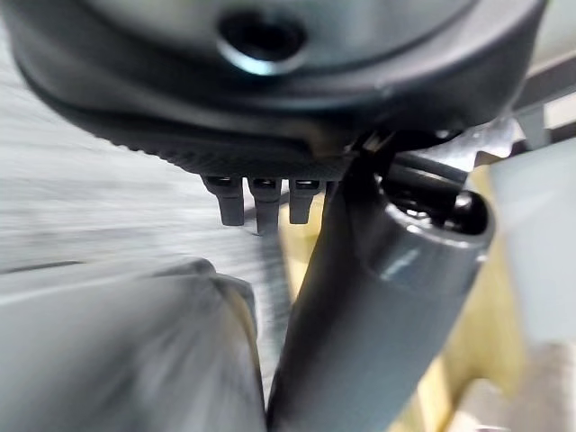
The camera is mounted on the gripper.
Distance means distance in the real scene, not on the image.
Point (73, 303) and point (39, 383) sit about 2.9in from each other.
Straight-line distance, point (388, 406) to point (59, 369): 4.9in.
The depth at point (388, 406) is 2.9in.
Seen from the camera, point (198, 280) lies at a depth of 7.0in.
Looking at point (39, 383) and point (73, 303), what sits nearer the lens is point (39, 383).
